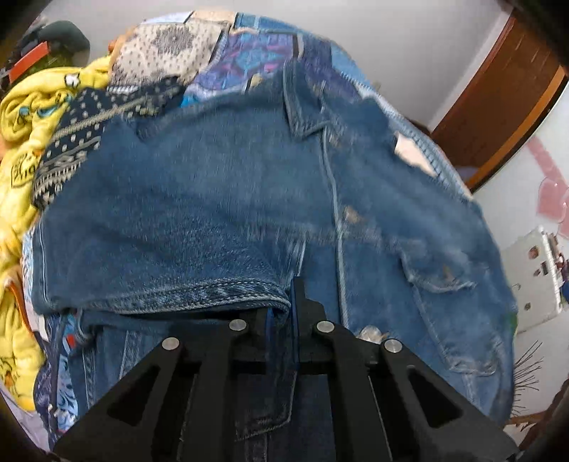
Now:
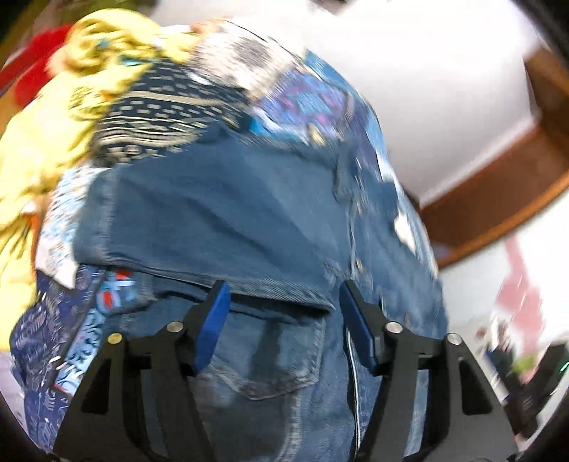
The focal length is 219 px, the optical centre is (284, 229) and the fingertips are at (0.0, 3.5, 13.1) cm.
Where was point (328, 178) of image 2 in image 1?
[277, 118]
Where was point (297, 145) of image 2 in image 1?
[224, 99]
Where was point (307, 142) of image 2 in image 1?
[243, 92]
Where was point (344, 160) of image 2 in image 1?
[289, 91]
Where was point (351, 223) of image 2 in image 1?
[326, 160]
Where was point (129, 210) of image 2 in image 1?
[55, 251]
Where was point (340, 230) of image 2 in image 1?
[310, 176]
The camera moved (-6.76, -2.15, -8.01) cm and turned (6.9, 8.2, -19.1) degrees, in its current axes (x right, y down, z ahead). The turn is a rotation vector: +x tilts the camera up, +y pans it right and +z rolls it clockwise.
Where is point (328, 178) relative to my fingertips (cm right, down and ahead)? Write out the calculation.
Match in image 1: (277, 118)
Lens distortion: small
With the camera's turn undone = (277, 118) rotated by (-6.9, -8.2, 19.1) degrees = (278, 147)
Shift in x = 278 − 328 = -50 px
Pixels from centre = 278 − 284 = -6 px
Depth = (focal length × move right − pixels from centre × move ahead) ÷ shift = (219 × (-6.76) − (-6) × (-8.01)) ÷ (-50) = (-1480.44 − 48.06) ÷ (-50) = -1528.5 ÷ (-50) = 30.6 cm
Right of the camera ≈ 6.3 cm
Down from the camera ≈ -7.5 cm
Offset = (right, down, depth) − fingertips = (6.3, -7.5, 30.6) − (0.0, 3.5, 13.1) = (6.3, -11.0, 17.5) cm
Would the fingertips close on that exact spot? no
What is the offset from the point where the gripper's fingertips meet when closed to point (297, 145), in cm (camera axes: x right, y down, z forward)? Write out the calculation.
Match in image 1: (224, 99)
Lens distortion: large, but it mostly cancels out here
With the camera's turn undone = (224, 99) rotated by (-6.9, -8.2, 19.1) degrees = (236, 112)
Shift in x = 236 − 297 = -61 px
Pixels from centre = 236 − 284 = -48 px
Depth = (focal length × move right − pixels from centre × move ahead) ÷ shift = (219 × (-6.76) − (-48) × (-8.01)) ÷ (-61) = (-1480.44 − 384.48) ÷ (-61) = -1864.92 ÷ (-61) = 30.6 cm
Right of the camera ≈ 1.8 cm
Down from the camera ≈ -12.4 cm
Offset = (right, down, depth) − fingertips = (1.8, -12.4, 30.6) − (0.0, 3.5, 13.1) = (1.8, -15.9, 17.5) cm
Would the fingertips close on that exact spot? no
